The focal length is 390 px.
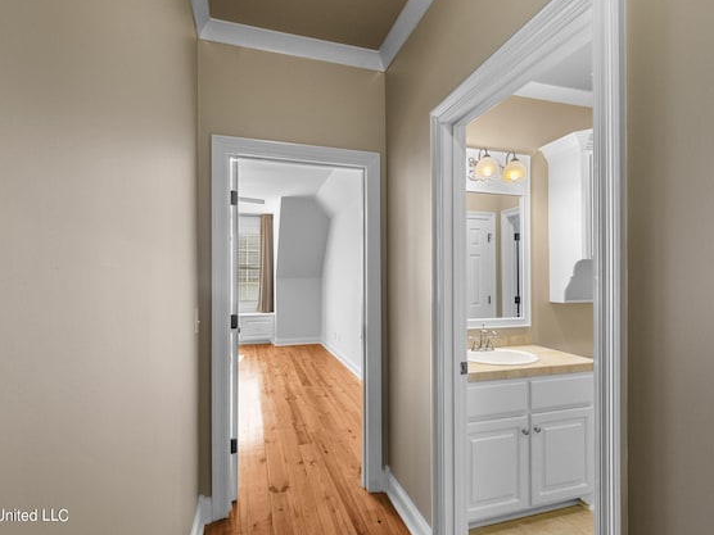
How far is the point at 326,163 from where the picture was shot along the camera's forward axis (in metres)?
2.38

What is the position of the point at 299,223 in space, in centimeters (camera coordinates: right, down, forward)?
(-95, -73, 666)

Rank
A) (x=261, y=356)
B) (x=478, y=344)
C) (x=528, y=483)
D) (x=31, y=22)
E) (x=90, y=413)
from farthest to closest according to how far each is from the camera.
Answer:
(x=261, y=356) > (x=478, y=344) > (x=528, y=483) > (x=90, y=413) > (x=31, y=22)

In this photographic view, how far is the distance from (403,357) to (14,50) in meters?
1.98

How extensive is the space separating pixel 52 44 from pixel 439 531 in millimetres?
2075

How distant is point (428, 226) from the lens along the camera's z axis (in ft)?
6.12

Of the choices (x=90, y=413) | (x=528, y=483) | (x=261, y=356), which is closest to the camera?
(x=90, y=413)

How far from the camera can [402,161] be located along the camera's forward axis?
2209mm

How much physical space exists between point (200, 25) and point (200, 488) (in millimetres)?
2485

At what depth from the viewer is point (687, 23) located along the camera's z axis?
2.54ft

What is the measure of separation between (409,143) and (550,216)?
1239mm

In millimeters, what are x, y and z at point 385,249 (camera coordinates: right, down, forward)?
(182, -111, 2445)

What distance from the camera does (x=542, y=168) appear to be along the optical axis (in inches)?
107

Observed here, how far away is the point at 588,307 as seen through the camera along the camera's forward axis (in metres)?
2.71

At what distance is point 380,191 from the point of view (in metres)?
2.43

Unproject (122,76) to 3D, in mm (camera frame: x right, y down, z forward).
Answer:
(-559, -457, 957)

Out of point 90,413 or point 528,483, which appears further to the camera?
point 528,483

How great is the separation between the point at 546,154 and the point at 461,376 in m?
1.77

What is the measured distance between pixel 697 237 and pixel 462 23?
127cm

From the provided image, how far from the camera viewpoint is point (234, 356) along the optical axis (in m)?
2.30

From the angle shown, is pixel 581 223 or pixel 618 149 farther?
pixel 581 223

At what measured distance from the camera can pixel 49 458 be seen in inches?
24.3
